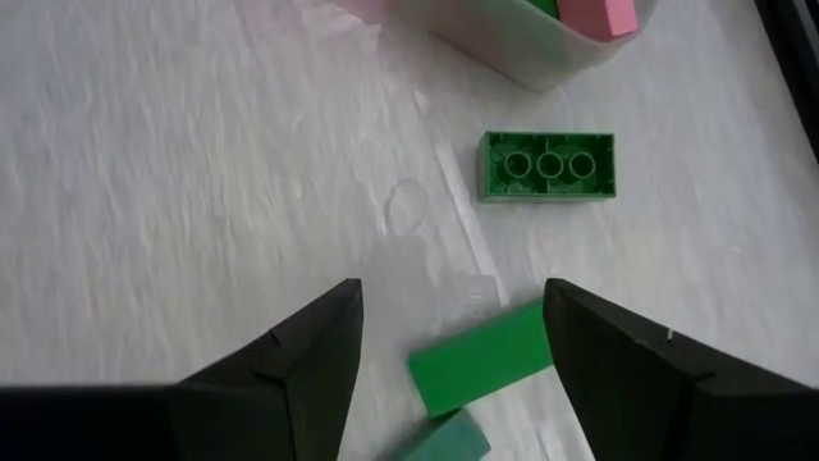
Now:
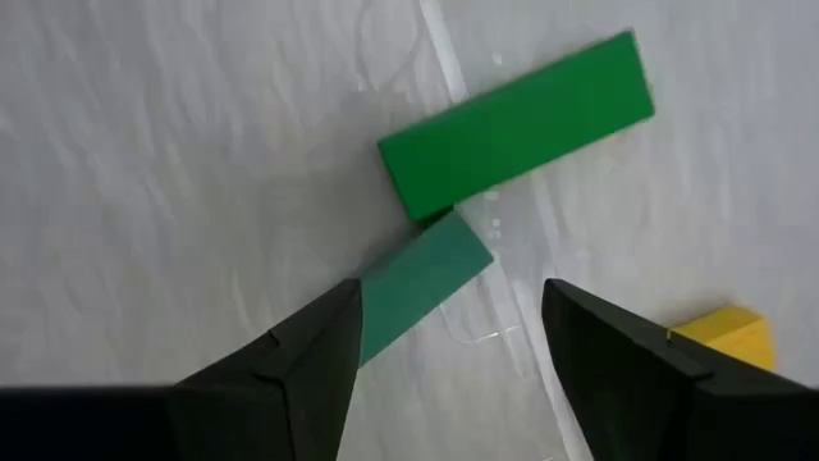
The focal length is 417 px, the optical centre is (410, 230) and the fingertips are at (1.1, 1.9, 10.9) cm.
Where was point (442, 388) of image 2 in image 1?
out of view
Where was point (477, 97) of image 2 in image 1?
[471, 330]
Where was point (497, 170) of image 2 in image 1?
[489, 382]
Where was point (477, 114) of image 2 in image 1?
[472, 341]
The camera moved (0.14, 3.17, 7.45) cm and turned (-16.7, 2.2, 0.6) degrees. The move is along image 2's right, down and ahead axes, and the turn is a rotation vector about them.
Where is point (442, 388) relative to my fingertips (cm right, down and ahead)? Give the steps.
Same point in image 1: out of view, so can't triangulate
Depth ≈ 17.3 cm
Right of the camera = (x - centre x) * depth / focal length = (442 - 410) * 17.3 / 417 = 1.3 cm
Down from the camera = (y - centre y) * depth / focal length = (388 - 230) * 17.3 / 417 = 6.6 cm
Offset = (right, down, depth) - fingertips = (1.3, 6.6, 17.3) - (1.1, 1.9, 10.9) = (0.2, 4.7, 6.4) cm
Between the fingers? no
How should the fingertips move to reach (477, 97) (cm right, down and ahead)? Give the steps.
Same point in image 1: (471, 330)
Lens distortion: small
Corrected for the turn = (471, 330) rotated by (16.7, -2.2, -0.6) degrees = (454, 206)
Disparity in y = 206 - 97 = 109 px
Pixels from centre = 206 - 230 = -24 px
Depth = (focal length * move down - pixels from centre * move ahead) / disparity = (417 * 3.17 - (-24) * 7.45) / 109 = (1321.89 - (-178.8)) / 109 = 1500.69 / 109 = 13.8 cm
Right of the camera = (x - centre x) * depth / focal length = (477 - 410) * 13.8 / 417 = 2.2 cm
Down from the camera = (y - centre y) * depth / focal length = (97 - 230) * 13.8 / 417 = -4.4 cm
Offset = (right, down, depth) - fingertips = (2.2, -4.4, 13.8) - (1.1, 1.9, 10.9) = (1.1, -6.3, 2.9) cm
Between the fingers? no
